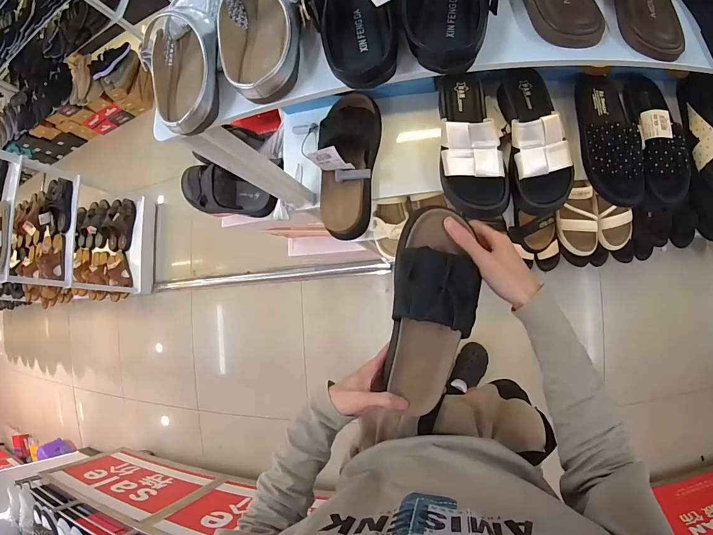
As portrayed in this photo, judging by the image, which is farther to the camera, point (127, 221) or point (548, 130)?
point (127, 221)

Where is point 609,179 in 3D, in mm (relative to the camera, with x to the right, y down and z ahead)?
(378, -134, 481)

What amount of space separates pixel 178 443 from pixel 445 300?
1871 mm

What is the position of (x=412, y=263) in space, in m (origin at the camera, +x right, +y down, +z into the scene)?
(0.056, -0.004, 0.391)

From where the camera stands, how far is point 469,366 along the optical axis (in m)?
1.311

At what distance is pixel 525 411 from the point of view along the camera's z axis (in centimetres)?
53.7

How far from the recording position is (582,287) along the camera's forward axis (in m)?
1.270

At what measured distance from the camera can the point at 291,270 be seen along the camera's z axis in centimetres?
161.8

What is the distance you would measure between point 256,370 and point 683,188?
1614 mm

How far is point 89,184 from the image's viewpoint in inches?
76.28

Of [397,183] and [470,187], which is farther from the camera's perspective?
[397,183]

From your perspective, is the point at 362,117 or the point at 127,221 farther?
the point at 127,221

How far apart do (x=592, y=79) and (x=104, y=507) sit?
1858mm

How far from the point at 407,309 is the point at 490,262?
0.108 m

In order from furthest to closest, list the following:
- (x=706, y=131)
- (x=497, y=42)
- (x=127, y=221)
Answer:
(x=127, y=221)
(x=706, y=131)
(x=497, y=42)

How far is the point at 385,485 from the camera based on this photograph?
39.9cm

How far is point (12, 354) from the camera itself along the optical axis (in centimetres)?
238.8

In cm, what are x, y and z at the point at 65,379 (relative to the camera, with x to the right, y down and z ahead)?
(-197.3, 74.4, 199.9)

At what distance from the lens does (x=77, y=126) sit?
196.2 cm

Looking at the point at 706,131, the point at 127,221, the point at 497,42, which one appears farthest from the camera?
the point at 127,221

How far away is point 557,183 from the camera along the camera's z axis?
50.6 cm

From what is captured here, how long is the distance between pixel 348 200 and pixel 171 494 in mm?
1396

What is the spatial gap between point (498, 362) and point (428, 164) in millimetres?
979
